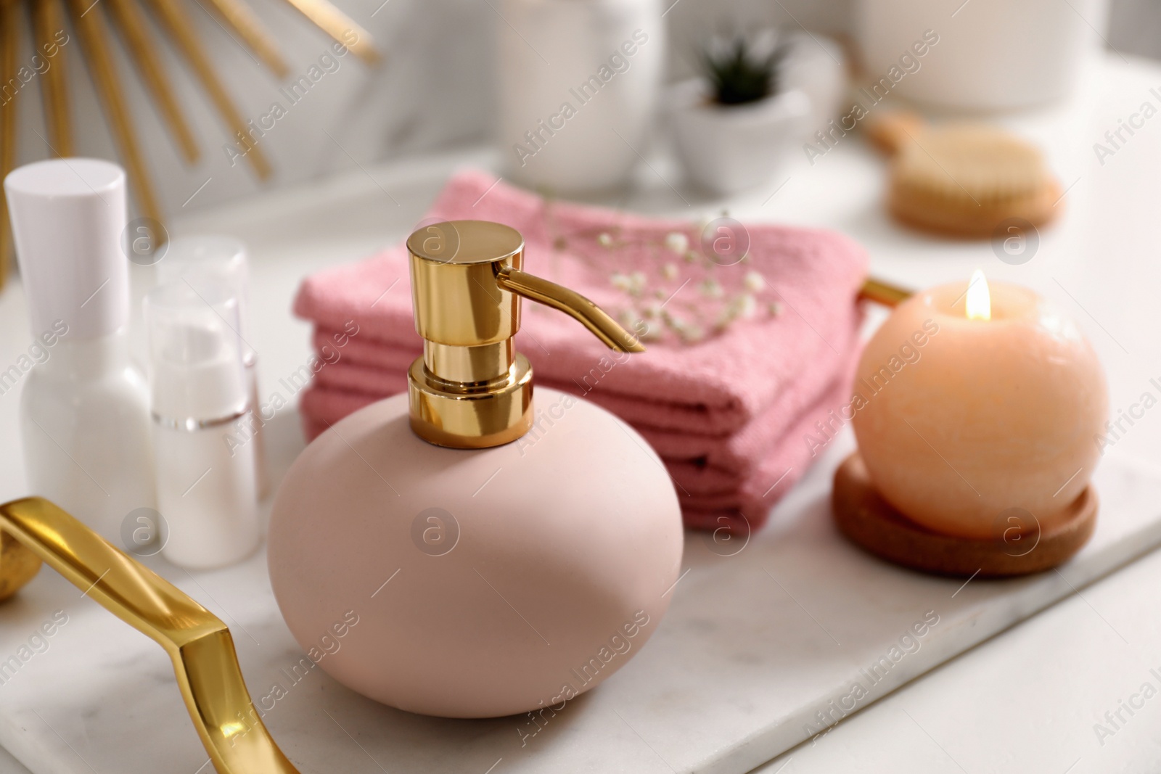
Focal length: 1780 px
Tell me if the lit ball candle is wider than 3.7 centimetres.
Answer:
yep
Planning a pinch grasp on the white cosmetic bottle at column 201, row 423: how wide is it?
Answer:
2.9 centimetres
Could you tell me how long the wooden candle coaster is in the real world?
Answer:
7.8 centimetres
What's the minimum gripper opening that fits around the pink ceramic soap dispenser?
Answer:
11.0 centimetres
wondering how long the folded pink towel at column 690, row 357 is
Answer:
19.4 centimetres
